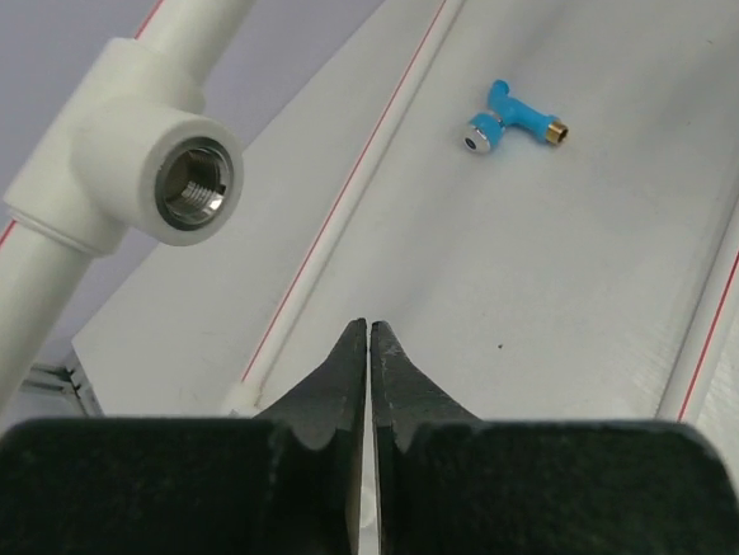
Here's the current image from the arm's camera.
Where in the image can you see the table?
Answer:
(498, 292)
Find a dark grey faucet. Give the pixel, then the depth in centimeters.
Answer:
Not found.
